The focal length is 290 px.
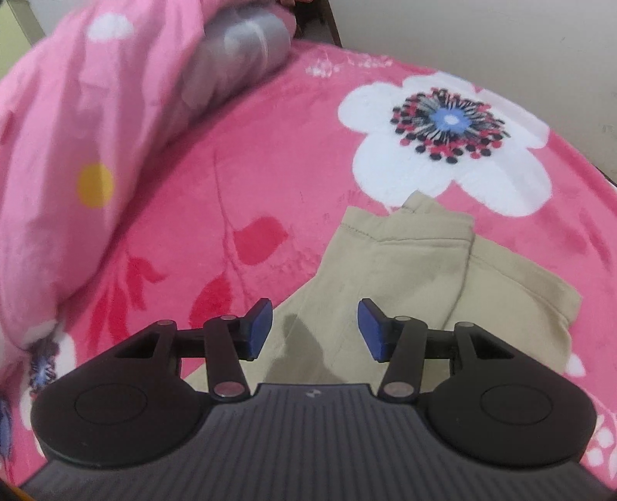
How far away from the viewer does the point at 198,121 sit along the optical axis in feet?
1.32

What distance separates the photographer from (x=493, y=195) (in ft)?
0.65

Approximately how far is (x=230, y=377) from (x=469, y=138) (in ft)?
0.92

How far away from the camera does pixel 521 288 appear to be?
14.6cm

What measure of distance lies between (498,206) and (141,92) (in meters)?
0.42

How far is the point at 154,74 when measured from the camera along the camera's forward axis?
0.30 m

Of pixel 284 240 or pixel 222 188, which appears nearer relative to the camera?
pixel 284 240

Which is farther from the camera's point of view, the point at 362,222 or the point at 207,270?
the point at 207,270

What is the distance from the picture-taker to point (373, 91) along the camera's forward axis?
33.7 centimetres

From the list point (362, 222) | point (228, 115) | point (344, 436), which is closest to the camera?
point (344, 436)

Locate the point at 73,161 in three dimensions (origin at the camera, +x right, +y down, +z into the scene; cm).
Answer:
(-28.1, -9.5, 24.2)

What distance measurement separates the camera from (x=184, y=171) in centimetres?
35.1

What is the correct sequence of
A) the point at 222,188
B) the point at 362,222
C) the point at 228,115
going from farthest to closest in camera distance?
the point at 228,115 > the point at 222,188 > the point at 362,222

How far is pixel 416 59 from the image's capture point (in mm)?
1121

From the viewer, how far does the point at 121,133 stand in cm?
28.7

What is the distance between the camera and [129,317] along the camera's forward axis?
244 millimetres

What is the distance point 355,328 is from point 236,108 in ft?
1.28

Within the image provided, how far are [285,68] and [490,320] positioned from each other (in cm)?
50.5

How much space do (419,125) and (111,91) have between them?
0.37 meters

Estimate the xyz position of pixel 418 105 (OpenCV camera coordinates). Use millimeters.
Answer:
(121, -159, 293)

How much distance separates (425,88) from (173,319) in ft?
1.26

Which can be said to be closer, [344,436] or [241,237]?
[344,436]

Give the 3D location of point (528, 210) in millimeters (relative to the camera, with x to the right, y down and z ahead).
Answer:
(166, -25, 179)
